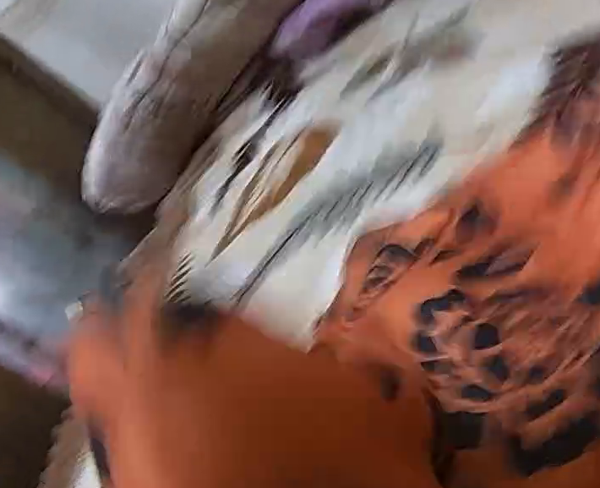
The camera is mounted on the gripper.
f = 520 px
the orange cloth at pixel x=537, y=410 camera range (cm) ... 13
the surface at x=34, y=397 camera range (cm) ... 85
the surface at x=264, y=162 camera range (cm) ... 57
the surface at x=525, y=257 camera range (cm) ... 17
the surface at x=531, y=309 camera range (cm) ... 16
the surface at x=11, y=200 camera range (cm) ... 95
